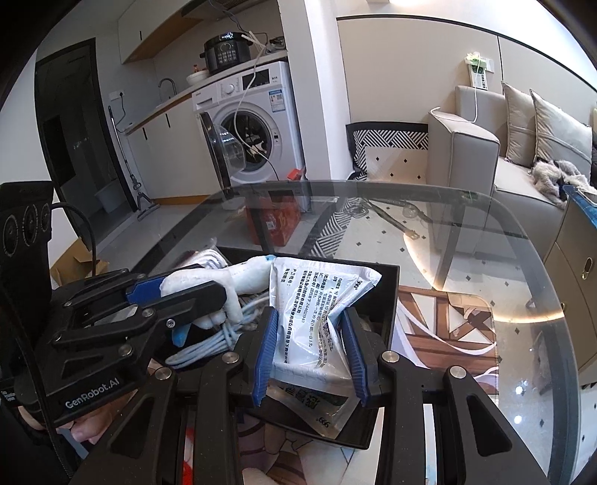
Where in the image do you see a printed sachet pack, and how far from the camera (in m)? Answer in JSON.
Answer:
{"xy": [317, 309], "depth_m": 0.121}

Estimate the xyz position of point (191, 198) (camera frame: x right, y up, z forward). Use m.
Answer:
(-0.982, 0.501, 1.677)

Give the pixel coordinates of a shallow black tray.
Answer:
(390,298)

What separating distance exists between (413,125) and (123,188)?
8.320 feet

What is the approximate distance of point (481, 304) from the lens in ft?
0.61

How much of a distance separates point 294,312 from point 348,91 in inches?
61.04

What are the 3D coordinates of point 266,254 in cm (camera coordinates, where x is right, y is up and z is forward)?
(-3.6, 0.4, 18.7)

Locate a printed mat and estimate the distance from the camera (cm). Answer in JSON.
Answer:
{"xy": [447, 328], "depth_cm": 18.0}

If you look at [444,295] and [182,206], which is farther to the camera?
[182,206]

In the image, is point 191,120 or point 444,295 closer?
point 444,295

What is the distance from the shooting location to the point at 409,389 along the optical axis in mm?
61

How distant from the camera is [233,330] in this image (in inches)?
5.74

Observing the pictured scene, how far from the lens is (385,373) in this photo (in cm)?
7.3

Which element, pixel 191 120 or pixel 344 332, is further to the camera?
pixel 191 120

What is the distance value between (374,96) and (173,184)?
1709 mm

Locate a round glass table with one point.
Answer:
(522, 261)

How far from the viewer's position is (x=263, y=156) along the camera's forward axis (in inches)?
42.96

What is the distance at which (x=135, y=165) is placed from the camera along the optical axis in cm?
161.9

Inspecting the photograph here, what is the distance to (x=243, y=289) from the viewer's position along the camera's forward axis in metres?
0.15

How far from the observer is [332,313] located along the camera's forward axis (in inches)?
4.51

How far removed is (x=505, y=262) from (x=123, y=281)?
0.45m
